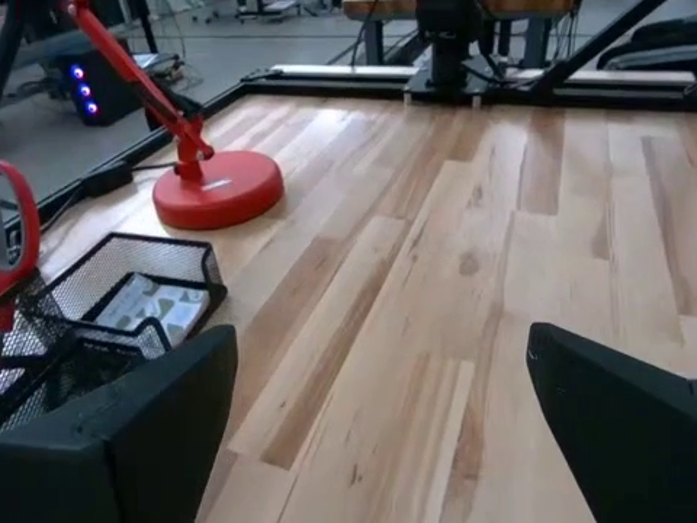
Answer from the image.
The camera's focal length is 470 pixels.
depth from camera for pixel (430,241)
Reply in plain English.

Pixel (430,241) sits about 17.8 in away.

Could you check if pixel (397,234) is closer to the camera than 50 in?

Yes.

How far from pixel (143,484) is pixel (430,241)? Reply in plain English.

Roughly 15.8 in.

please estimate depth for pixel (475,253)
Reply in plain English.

It's 17.0 in away.

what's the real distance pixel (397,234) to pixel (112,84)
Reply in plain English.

140.9 in or so.

